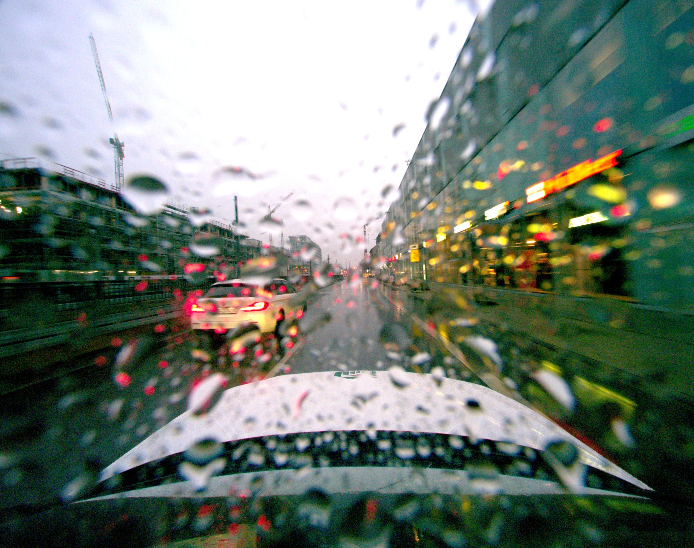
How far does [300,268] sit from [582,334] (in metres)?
58.1

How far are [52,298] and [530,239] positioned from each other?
23712mm

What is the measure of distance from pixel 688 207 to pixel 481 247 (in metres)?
11.5

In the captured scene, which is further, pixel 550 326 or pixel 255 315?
pixel 550 326

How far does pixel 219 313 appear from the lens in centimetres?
484

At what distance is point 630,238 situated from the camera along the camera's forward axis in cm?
797

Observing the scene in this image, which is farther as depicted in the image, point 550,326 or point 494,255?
point 494,255

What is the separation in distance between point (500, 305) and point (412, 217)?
31.0 metres

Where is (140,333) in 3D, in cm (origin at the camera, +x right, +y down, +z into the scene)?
(-469, 134, 577)

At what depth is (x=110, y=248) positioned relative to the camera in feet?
160

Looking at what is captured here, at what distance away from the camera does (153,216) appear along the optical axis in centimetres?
6197

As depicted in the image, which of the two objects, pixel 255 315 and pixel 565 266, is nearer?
pixel 255 315

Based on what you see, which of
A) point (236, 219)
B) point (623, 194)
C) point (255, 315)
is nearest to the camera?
point (255, 315)

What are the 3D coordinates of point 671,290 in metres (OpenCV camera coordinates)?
(8.63, 0.49, 7.02)

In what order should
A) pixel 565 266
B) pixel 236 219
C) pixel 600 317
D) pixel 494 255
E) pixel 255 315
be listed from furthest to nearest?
1. pixel 236 219
2. pixel 494 255
3. pixel 600 317
4. pixel 565 266
5. pixel 255 315

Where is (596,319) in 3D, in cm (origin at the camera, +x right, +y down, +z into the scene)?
(628, 120, 668)

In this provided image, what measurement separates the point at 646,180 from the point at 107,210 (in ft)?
66.4

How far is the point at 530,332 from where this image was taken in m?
6.03

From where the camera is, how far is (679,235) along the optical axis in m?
6.72

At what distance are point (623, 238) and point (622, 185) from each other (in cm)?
164

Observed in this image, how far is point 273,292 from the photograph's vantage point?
5.65 metres

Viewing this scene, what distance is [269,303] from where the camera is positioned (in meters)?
5.77

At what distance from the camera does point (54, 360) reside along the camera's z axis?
13.6 feet
